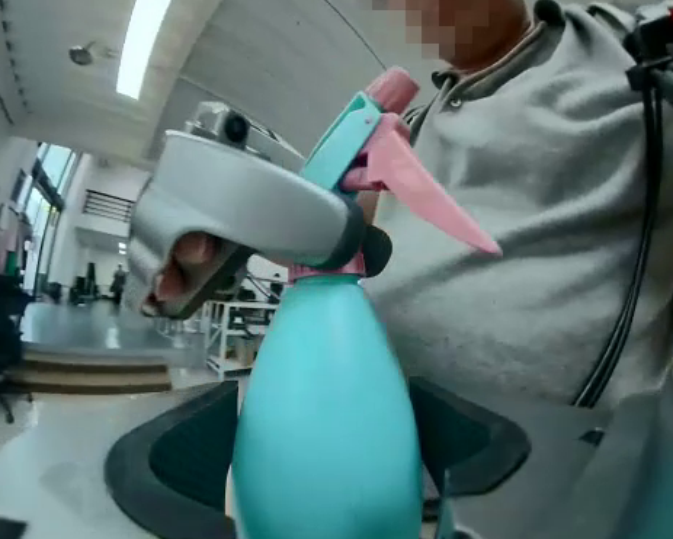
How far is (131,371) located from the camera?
178.7 cm

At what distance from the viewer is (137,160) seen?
2023 mm

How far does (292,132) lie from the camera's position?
2.126 metres

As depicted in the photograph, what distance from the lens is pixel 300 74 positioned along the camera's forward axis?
142.8 cm

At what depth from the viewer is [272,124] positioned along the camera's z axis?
1990 mm

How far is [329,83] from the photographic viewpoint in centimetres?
151.7

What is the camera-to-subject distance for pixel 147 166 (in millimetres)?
2167

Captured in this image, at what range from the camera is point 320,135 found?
216.6cm

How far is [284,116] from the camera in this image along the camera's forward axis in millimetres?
1899
